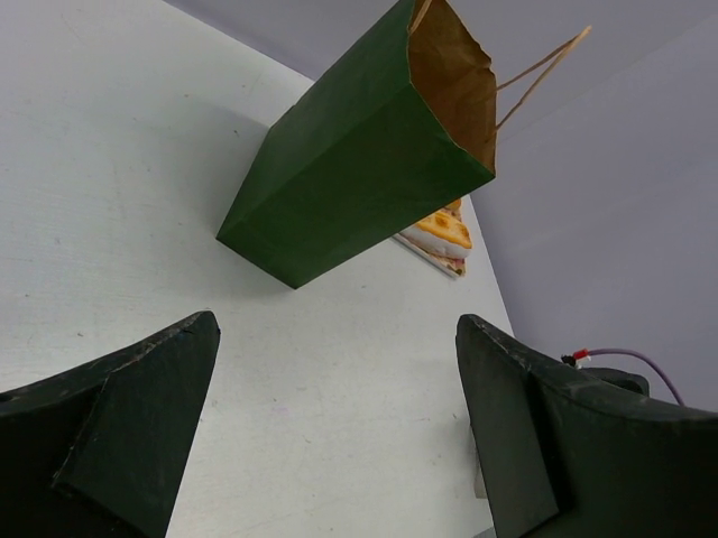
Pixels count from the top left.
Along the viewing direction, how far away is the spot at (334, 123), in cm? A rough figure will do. The depth is 36 centimetres.
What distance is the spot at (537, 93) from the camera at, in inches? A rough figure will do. The camera is 34 inches from the spot at (537, 93).
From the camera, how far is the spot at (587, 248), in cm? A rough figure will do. Somewhere near 84 centimetres.
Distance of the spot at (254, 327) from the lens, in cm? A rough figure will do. The camera is 46 centimetres from the spot at (254, 327).
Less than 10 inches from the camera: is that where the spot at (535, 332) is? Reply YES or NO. NO
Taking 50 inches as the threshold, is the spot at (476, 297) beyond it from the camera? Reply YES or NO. NO
